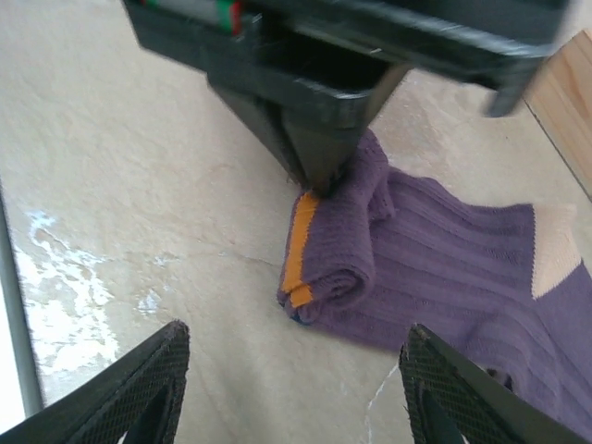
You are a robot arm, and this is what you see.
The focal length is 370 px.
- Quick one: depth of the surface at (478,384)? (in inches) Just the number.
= 2.6
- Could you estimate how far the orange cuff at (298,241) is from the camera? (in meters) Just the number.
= 0.137
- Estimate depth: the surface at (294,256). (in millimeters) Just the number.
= 133
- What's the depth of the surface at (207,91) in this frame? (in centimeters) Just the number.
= 18.7
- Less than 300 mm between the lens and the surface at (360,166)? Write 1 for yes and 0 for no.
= 1
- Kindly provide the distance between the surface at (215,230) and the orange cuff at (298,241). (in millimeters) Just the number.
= 43
